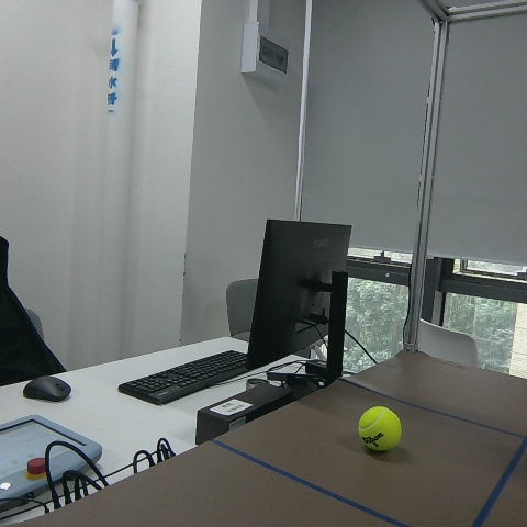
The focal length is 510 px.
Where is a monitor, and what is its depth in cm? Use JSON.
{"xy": [301, 288], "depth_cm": 116.5}
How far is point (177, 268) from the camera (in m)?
2.414
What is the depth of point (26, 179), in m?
2.310
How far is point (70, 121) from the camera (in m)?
2.439
